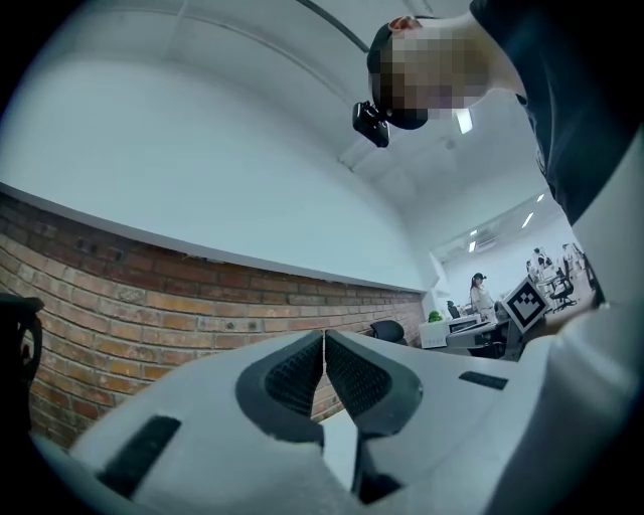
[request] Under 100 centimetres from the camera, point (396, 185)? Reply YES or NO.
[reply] NO
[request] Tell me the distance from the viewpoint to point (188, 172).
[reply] It's 42 centimetres away.
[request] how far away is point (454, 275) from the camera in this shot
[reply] The camera is 449 centimetres from point (454, 275).
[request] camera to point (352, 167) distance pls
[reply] Close to 167 centimetres.
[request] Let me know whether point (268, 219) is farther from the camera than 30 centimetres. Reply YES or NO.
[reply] YES
